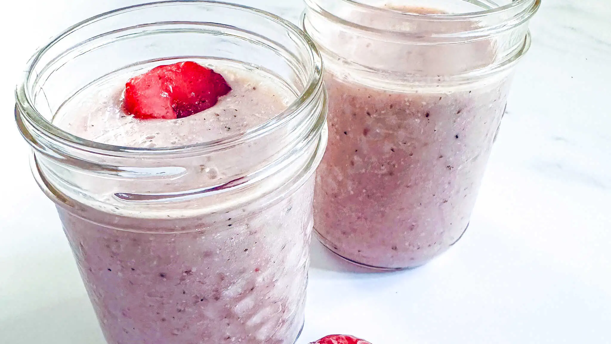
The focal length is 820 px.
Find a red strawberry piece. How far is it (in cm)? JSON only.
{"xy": [173, 92], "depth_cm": 20.4}
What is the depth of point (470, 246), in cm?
27.0
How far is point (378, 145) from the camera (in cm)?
22.3
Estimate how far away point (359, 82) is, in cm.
21.7
